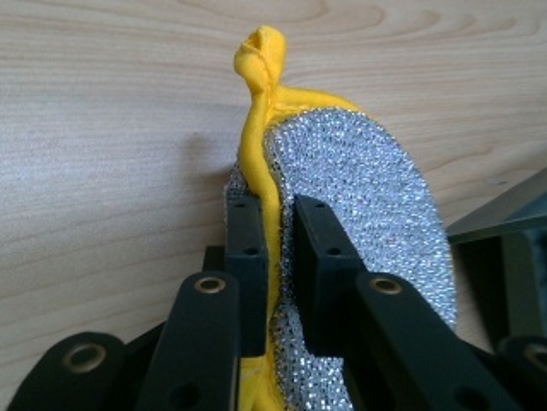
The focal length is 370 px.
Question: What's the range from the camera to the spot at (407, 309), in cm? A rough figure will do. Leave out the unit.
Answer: 7

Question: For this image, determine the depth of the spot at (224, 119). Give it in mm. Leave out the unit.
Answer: 159

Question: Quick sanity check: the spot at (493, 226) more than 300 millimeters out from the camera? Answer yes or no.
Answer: no

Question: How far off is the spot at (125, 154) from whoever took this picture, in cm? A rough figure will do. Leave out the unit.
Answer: 14

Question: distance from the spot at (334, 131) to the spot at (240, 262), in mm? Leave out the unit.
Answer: 69

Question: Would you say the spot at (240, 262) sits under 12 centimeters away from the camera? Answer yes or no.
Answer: yes

